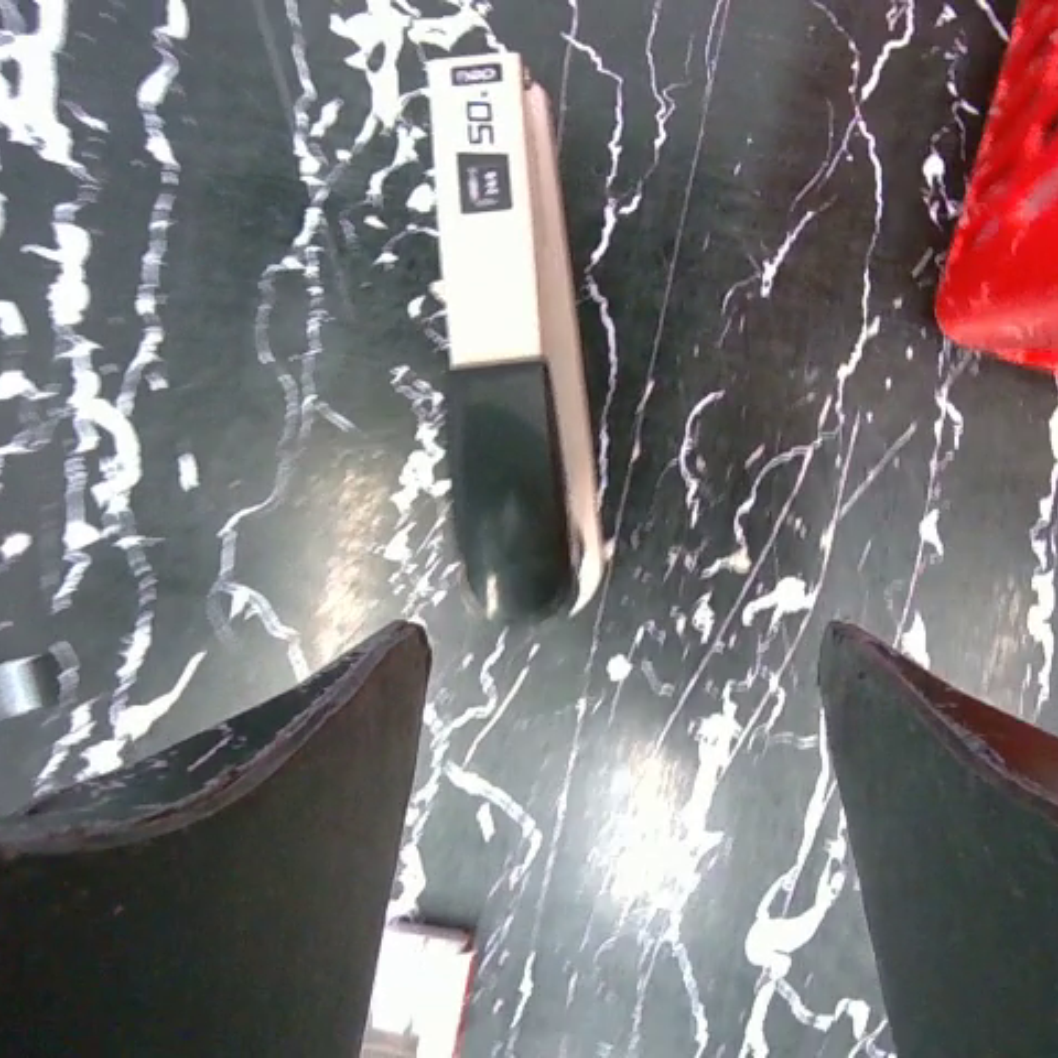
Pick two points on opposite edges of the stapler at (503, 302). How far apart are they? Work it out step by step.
Physical span: about 14.1 cm
Endpoints: (478, 56), (536, 619)
Span in the image = sqrt((536 - 478)^2 + (619 - 56)^2) = 566 px
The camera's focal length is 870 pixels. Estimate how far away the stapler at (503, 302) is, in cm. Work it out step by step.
Depth = focal length * physical span / span in the image = 870 * 14.1 / 566 = 21.7 cm
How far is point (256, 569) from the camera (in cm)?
26.3
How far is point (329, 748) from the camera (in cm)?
9.8
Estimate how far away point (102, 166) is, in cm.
25.0
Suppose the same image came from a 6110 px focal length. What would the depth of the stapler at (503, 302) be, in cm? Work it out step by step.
Depth = focal length * physical span / span in the image = 6110 * 14.1 / 566 = 152.2 cm
